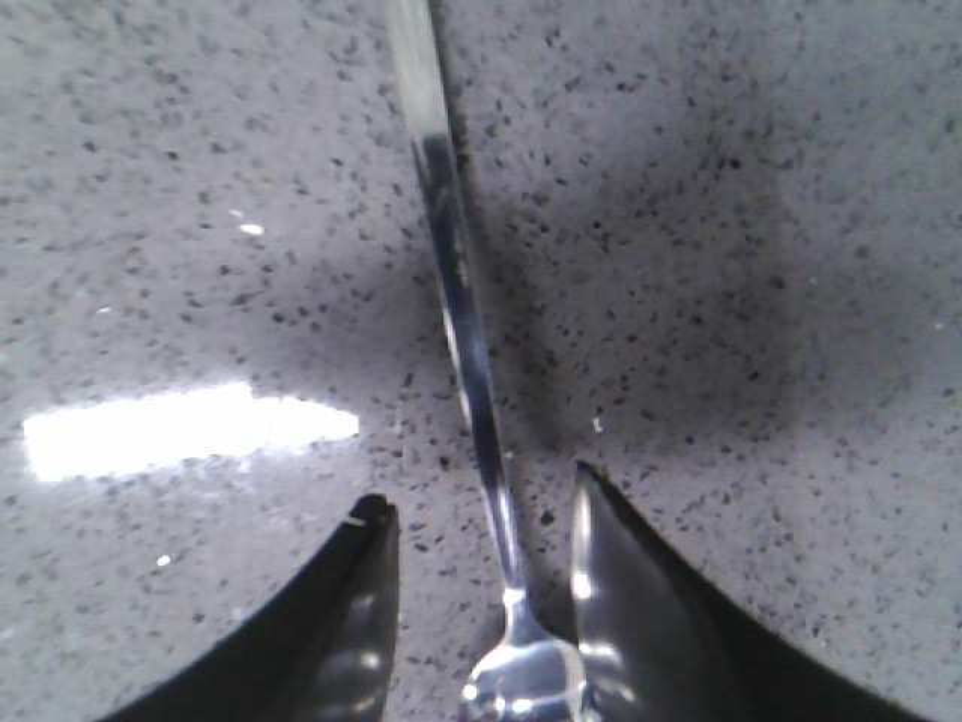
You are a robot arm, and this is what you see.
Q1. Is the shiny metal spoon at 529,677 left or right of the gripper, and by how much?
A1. right by 9 millimeters

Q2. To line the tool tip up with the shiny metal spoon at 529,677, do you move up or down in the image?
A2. down

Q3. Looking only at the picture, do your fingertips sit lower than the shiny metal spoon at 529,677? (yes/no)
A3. no

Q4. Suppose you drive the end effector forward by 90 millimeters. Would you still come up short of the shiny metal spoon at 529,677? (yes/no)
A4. no

